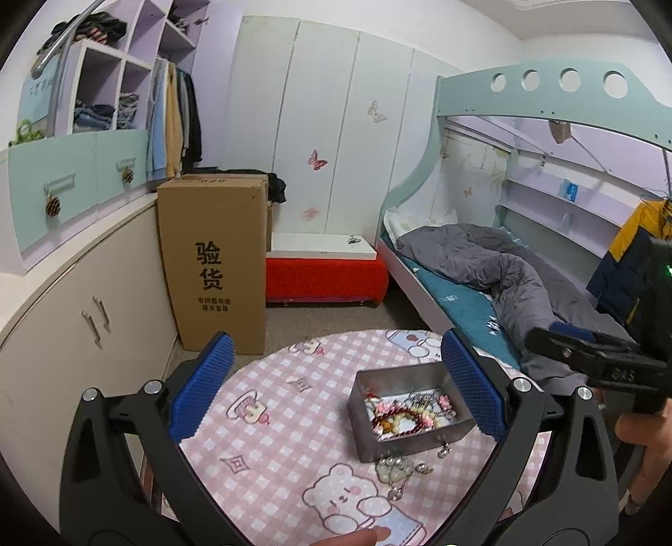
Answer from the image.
Estimate how far from the lens the grey duvet near (496, 261) is. Answer in a sentence.
It's roughly 110.5 centimeters from the lens.
Distance from camera: which is greater, the tall cardboard box near (214, 261) or the open grey metal tin near (366, 416)? Answer in a sentence.
The tall cardboard box is deeper.
Give the depth of the red bench near (326, 275) relative to the camera. Tell me briefly.
Depth: 148.8 centimeters.
Between pixel (444, 243) and the pink checked cloth near (273, 403), which is nearer the lens? Tell me briefly.
the pink checked cloth near (273, 403)
Okay, how far behind pixel (507, 392) does pixel (219, 80) sit? Tell me briefly.
Just about 104.5 centimeters.
From where the camera stands, is pixel (284, 378) or pixel (412, 64) closer? Answer in a sentence.
Pixel (284, 378) is closest.
How long would a straight line from the open grey metal tin near (366, 416) to the pink checked cloth near (273, 403) be? Answer in a sentence.
It comes to 12.4 centimeters.
What's the depth of pixel (338, 305) in this frame? Answer in a sentence.
Pixel (338, 305) sits about 167.6 centimeters away.
